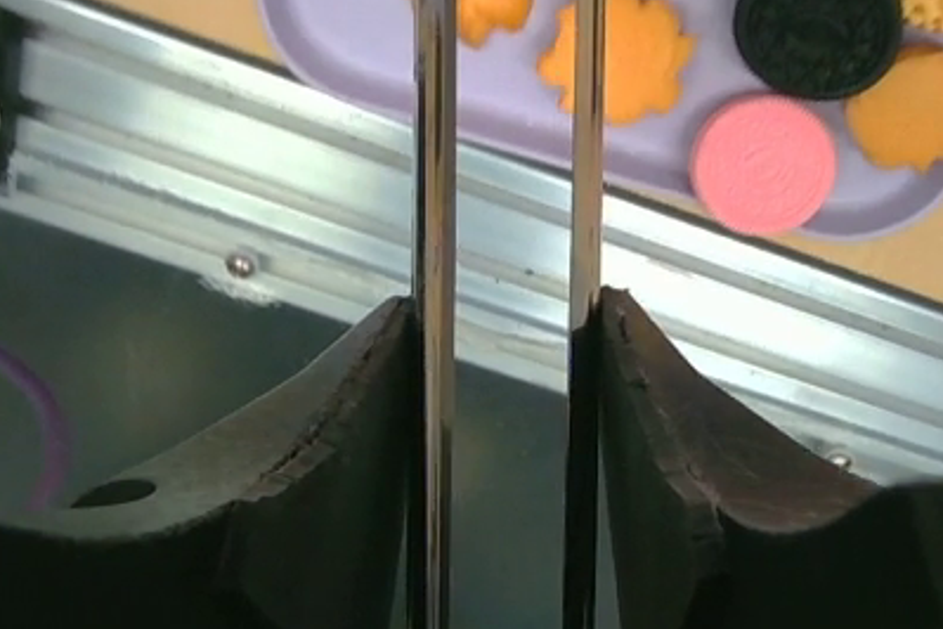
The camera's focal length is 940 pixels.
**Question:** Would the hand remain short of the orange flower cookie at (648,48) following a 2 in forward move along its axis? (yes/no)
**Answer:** yes

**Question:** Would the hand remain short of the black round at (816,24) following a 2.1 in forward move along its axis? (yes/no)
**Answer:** yes

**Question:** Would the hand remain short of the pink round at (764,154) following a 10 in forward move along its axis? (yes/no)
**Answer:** no

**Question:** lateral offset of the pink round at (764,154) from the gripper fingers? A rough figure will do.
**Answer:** With respect to the gripper tips, the lateral displacement of the pink round at (764,154) is 7 cm right.

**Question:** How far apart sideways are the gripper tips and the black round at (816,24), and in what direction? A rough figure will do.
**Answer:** Compared with the fingertips, the black round at (816,24) sits off to the side by 8 cm right.

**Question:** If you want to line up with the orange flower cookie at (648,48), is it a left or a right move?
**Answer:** To center on the orange flower cookie at (648,48), the arm must translate right.

